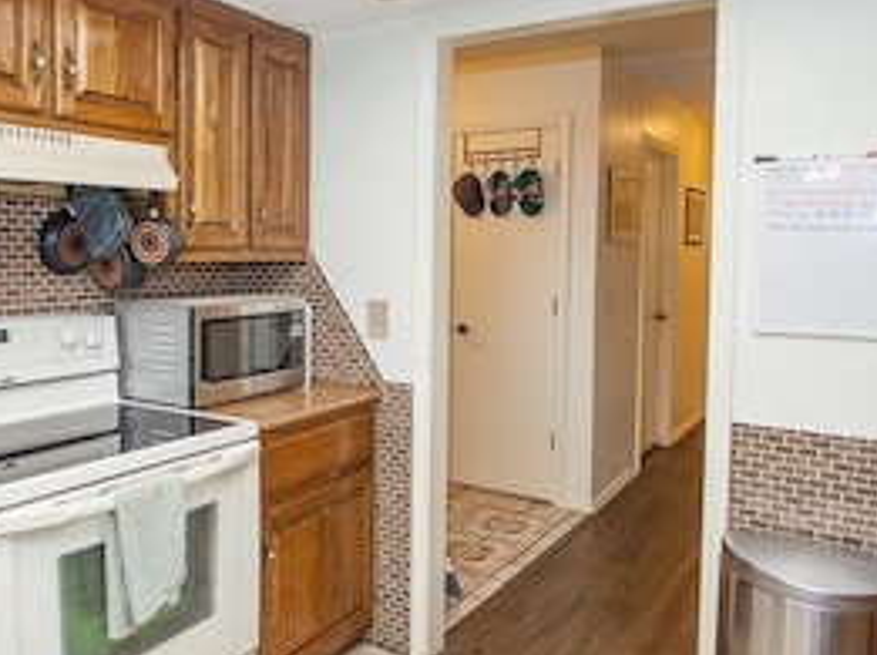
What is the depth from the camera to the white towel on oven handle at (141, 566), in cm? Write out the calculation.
Edges: (146, 478), (146, 625)
Actual span across the view ≈ 32.2 cm
Span in the image = 625 − 478 = 147 px
Focal length ≈ 840 px
Distance = focal length × actual span / span in the image = 840 × 32.2 / 147 = 184.0 cm
